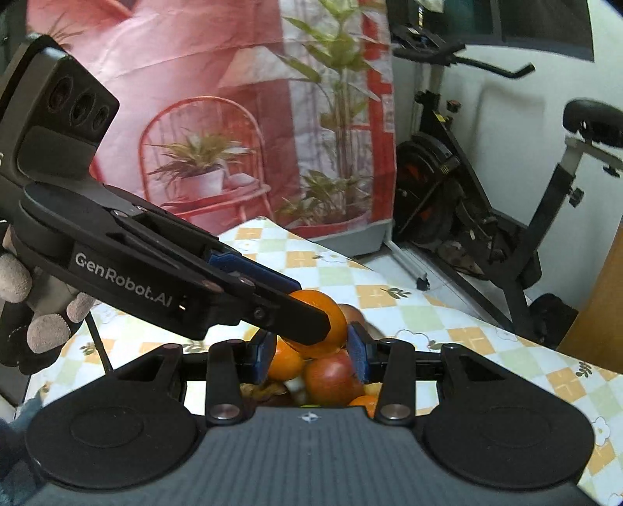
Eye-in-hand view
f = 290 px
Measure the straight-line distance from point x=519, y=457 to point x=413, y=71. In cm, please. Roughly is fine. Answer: It's about 153cm.
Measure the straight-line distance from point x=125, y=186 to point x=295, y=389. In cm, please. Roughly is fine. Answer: It's about 84cm.
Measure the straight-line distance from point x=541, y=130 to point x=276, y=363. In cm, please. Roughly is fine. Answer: It's about 111cm.
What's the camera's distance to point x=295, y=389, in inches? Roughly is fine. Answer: 10in, roughly.
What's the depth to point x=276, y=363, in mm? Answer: It's about 244mm away.
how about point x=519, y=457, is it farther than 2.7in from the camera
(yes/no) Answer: No.
